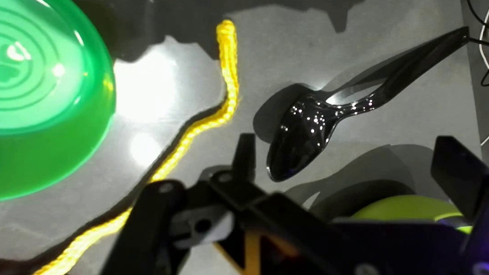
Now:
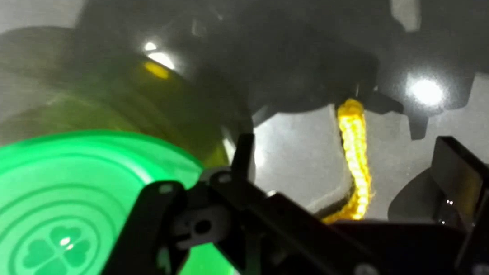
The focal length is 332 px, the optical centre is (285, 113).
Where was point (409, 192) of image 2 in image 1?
[269, 106]
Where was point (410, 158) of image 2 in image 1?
[270, 77]
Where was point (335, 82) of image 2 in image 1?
[216, 5]
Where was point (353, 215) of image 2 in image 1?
[224, 115]
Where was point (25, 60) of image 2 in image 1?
out of view
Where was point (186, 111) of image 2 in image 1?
[90, 6]
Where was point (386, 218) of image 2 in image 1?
[251, 126]
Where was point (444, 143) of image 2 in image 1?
on the gripper
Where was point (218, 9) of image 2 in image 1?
out of view
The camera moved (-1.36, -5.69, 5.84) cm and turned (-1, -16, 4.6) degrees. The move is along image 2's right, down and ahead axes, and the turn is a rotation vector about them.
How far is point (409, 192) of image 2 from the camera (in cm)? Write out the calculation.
In image 1: (269, 106)
Lens distortion: small
Without the rotation = (269, 106) rotated by (1, 16, -4.6) degrees = (362, 97)
Disparity in y = 97 - 192 = -95 px
Pixels from centre = 97 - 113 = -16 px
Depth = (focal length · move down - pixels from centre · move ahead) / disparity = (332 · (-5.69) - (-16) · 5.84) / (-95) = (-1889.08 - (-93.44)) / (-95) = -1795.64 / (-95) = 18.9 cm
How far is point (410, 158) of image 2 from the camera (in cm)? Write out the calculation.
In image 1: (270, 77)
Lens distortion: small
Without the rotation = (270, 77) rotated by (1, 16, -4.6) degrees = (361, 68)
Disparity in y = 68 - 158 = -90 px
Pixels from centre = 68 - 113 = -45 px
Depth = (focal length · move down - pixels from centre · move ahead) / disparity = (332 · (-5.69) - (-45) · 5.84) / (-90) = (-1889.08 - (-262.8)) / (-90) = -1626.28 / (-90) = 18.1 cm
